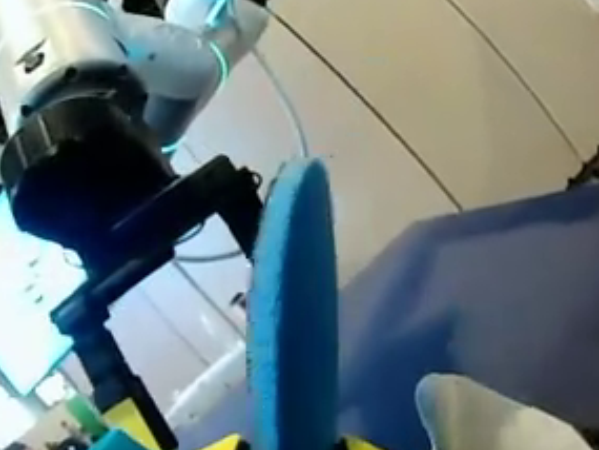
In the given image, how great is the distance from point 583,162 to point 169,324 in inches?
102.18

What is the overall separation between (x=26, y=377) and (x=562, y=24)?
3284 mm

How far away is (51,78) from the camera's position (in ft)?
0.737

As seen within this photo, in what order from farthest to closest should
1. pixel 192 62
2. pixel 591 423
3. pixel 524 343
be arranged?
pixel 192 62, pixel 524 343, pixel 591 423

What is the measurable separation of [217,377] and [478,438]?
191.1cm

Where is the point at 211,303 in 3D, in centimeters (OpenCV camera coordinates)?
(-47.7, 42.2, 234.0)

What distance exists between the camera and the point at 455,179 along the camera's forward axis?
7.271 feet

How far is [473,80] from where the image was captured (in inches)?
86.23

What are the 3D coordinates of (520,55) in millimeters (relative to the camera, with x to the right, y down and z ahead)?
(1243, -987, 2178)

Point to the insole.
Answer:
(297, 301)

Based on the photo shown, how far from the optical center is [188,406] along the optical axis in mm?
1834

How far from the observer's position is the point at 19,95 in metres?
0.223

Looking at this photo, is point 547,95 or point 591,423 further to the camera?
point 547,95

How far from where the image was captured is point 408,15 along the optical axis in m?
2.176

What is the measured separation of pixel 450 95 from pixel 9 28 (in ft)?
7.410

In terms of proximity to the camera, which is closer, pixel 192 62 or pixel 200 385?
pixel 192 62

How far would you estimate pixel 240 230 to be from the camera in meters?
0.227

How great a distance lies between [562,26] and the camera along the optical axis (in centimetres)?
215.5
